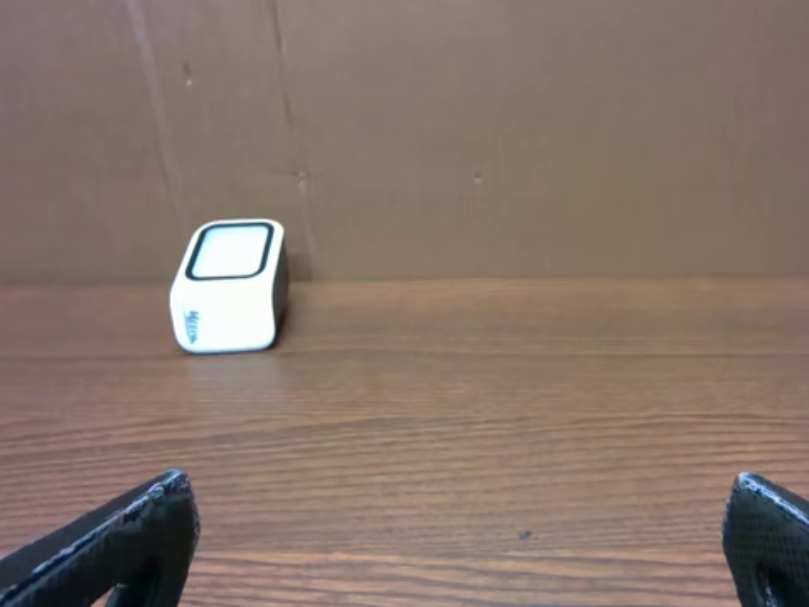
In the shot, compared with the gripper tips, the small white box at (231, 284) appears higher.
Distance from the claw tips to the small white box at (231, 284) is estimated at 44.2cm.
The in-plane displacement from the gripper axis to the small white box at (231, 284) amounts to 20.3cm left and 11.6cm down.
